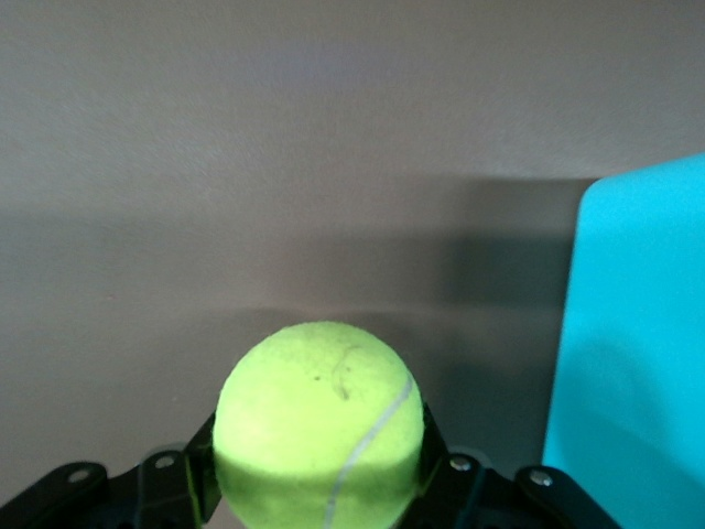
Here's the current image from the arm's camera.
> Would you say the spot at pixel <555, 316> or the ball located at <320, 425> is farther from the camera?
spot at pixel <555, 316>
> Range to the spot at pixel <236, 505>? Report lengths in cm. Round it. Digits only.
11
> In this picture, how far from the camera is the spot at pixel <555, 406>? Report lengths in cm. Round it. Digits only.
18
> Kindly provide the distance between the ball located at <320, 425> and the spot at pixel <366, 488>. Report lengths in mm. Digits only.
20
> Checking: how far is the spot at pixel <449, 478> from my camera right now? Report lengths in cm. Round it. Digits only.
11
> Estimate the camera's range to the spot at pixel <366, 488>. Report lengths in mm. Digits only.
110
